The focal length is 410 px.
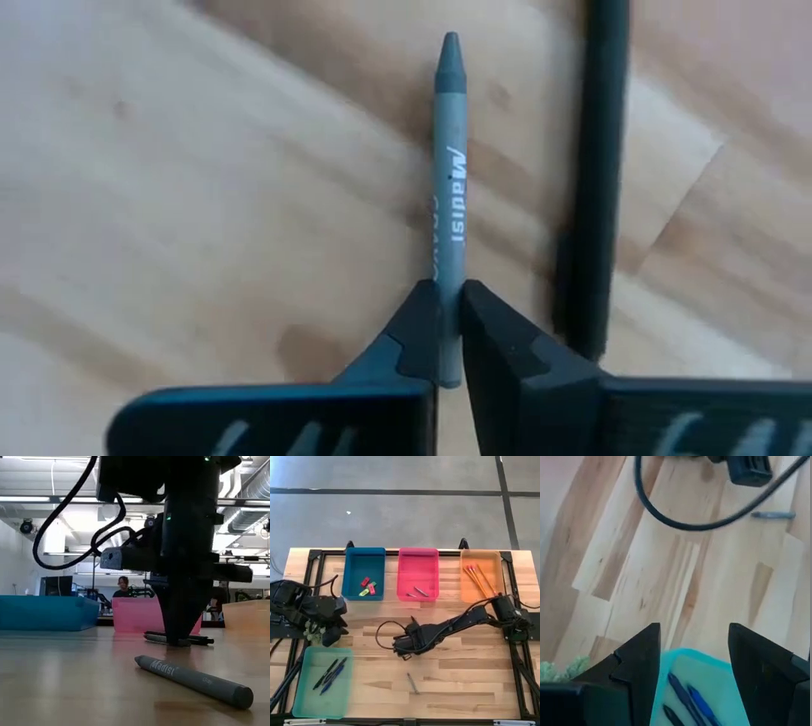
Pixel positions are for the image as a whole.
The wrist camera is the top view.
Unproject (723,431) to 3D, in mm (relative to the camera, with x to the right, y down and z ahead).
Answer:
(27, 18, 36)

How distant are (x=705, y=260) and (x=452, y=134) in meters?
0.078

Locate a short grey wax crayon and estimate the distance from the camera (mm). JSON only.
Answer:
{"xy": [449, 178], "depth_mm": 96}

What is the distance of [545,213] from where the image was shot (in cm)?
10.8

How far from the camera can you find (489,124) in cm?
10.5

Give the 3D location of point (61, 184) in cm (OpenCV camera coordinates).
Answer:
(-9.1, -1.2, 10.5)

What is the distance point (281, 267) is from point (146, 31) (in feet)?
0.219

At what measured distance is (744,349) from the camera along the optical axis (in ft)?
0.378

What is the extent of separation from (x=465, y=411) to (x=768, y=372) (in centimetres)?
8.7

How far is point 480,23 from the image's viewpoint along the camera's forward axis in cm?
10.1

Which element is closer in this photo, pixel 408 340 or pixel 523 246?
pixel 408 340

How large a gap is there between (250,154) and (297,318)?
4.5 cm

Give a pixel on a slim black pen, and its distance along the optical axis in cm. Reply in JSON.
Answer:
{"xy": [596, 165], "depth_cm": 10.2}

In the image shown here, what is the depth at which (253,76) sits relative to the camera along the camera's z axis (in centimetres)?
10.2

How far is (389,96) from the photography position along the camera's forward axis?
0.339ft

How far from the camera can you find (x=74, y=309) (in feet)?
0.361

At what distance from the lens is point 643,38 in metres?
0.102

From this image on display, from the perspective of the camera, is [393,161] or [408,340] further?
[393,161]

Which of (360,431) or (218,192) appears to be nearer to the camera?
(360,431)
